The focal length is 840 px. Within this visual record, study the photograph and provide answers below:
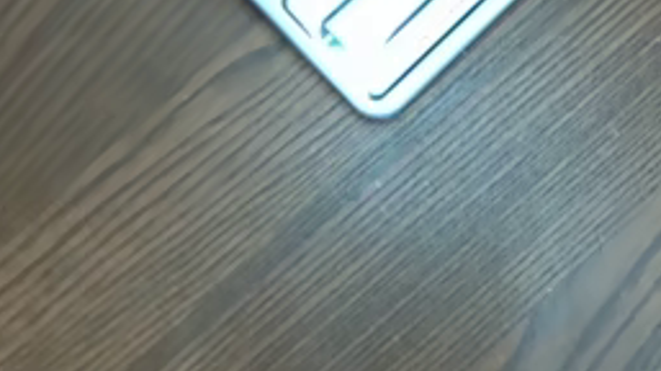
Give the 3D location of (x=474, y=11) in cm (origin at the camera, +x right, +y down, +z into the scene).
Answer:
(5.7, -6.9, 32.6)

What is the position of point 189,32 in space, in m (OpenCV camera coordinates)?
(-0.058, -0.064, 0.356)

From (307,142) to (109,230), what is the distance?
88mm

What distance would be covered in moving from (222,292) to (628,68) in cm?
18.8

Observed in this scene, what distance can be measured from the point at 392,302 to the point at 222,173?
0.284ft

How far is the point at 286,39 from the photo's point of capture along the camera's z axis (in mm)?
350

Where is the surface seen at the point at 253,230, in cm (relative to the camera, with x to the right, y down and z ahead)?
(-3.0, 1.8, 34.4)

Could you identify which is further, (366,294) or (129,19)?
(129,19)

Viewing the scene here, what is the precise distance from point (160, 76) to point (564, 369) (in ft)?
0.666

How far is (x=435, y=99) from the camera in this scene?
0.339m

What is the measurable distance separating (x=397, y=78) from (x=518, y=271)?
0.090 meters

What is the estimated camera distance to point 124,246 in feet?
1.149

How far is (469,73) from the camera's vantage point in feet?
1.111

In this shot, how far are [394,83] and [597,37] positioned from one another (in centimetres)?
8.7

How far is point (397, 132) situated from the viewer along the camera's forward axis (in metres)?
0.340

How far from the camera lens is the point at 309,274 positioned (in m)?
0.339

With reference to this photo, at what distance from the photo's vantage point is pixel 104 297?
0.349 m

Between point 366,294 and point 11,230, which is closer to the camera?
point 366,294

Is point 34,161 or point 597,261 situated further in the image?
point 34,161

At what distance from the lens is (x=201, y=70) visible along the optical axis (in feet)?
1.161

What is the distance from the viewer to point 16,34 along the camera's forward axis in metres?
0.366
